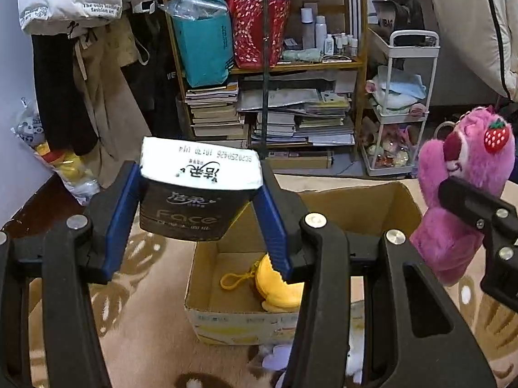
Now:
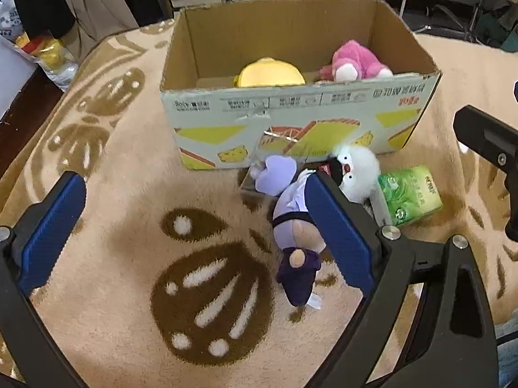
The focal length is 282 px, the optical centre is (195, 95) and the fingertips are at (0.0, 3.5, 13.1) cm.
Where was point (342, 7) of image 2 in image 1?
[362, 196]
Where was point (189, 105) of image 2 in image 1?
[210, 318]
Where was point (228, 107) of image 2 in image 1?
[245, 321]
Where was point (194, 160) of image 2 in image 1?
[209, 340]
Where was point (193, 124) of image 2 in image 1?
[212, 325]
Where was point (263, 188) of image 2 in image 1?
[268, 365]
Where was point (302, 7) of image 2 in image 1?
[324, 200]
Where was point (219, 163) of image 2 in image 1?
[232, 343]
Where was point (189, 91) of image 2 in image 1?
[211, 312]
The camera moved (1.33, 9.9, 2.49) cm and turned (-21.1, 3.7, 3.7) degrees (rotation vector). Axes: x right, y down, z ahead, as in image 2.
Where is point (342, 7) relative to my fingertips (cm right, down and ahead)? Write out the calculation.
Match in image 1: (362, 196)
Lens distortion: too large to triangulate
Depth by eye ≈ 28.2 cm
Right of the camera ≈ 17.0 cm
Down from the camera ≈ -10.1 cm
Offset = (right, down, depth) - fingertips = (17.0, -10.1, 28.2) - (0.0, 3.5, 13.1) = (17.0, -13.6, 15.1) cm
If I closed now, would that point be between the fingertips? no
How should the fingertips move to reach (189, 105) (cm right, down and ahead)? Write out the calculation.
Match in image 1: (210, 318)
Lens distortion: too large to triangulate
Depth by eye ≈ 20.8 cm
Right of the camera = (x - centre x) * depth / focal length = (189 - 195) * 20.8 / 282 = -0.4 cm
Down from the camera = (y - centre y) * depth / focal length = (105 - 95) * 20.8 / 282 = 0.7 cm
Offset = (right, down, depth) - fingertips = (-0.4, 0.7, 20.8) - (0.0, 3.5, 13.1) = (-0.4, -2.8, 7.7) cm
If I closed now, would that point be between the fingertips? no
